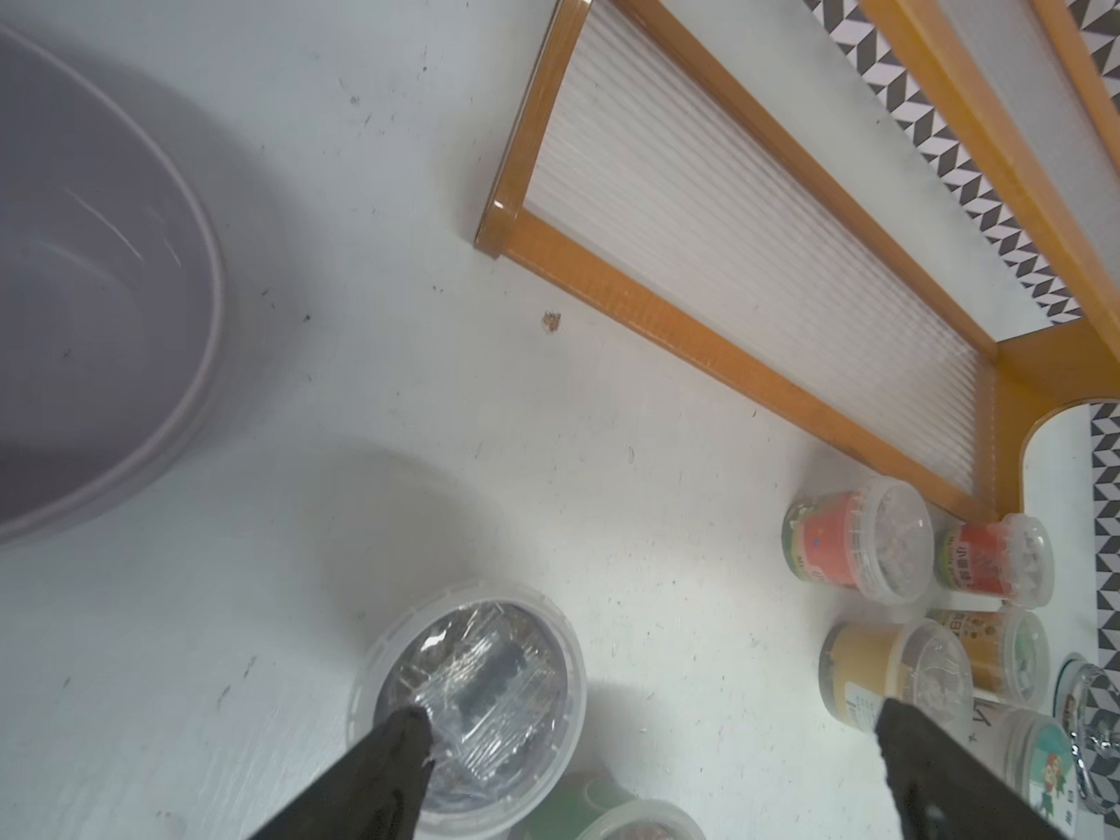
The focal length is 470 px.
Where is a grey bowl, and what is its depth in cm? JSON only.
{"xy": [68, 255], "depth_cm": 15.2}
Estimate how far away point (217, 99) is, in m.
0.188
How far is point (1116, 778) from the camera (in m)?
0.515
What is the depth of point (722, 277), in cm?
32.4
